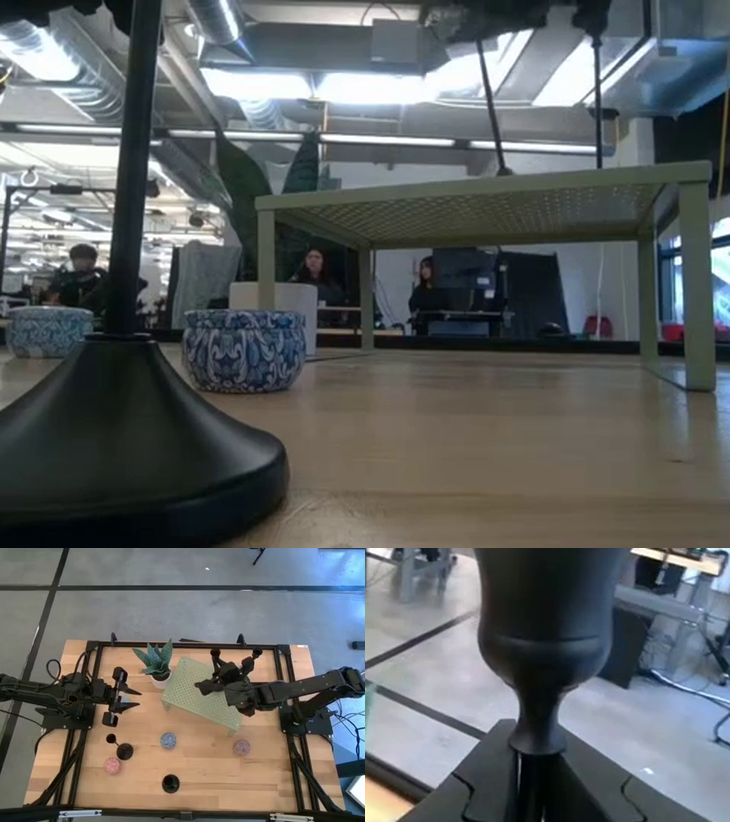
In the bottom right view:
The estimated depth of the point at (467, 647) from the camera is 2.8 m.
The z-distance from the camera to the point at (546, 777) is 0.1 m.
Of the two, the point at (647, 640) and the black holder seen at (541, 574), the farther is the point at (647, 640).
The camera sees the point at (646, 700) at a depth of 2.8 m.
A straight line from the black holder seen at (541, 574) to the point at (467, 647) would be 2.8 m long.
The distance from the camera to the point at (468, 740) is 2.0 m.
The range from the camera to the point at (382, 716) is 2.0 m.
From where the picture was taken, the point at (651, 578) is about 2.9 m away.
